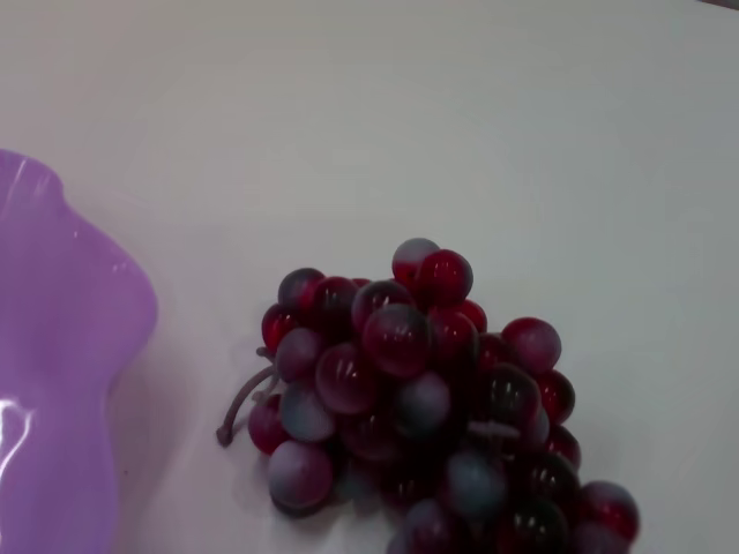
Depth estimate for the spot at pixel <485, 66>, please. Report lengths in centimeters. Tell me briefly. Depth: 39.7 cm.
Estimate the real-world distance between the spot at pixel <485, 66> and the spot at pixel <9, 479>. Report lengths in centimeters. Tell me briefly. Best guess: 30.9 cm.
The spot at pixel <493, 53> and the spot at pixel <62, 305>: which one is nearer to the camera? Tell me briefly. The spot at pixel <62, 305> is nearer.
